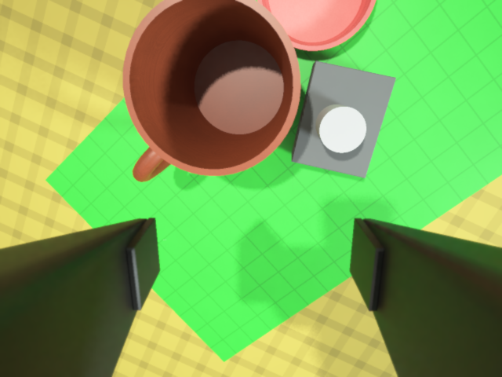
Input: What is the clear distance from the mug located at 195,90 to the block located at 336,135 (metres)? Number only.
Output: 0.010
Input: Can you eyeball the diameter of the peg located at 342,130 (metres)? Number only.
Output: 0.024
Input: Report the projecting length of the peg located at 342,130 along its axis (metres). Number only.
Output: 0.033
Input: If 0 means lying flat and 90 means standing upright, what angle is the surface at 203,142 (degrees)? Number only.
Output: 86
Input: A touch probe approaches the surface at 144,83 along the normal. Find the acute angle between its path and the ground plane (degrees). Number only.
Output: 3
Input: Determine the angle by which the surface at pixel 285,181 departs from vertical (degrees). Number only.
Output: 90
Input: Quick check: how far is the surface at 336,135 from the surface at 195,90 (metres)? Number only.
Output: 0.113
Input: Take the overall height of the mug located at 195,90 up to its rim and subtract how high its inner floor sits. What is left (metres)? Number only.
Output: 0.091
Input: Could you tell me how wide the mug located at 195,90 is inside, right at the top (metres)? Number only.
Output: 0.076
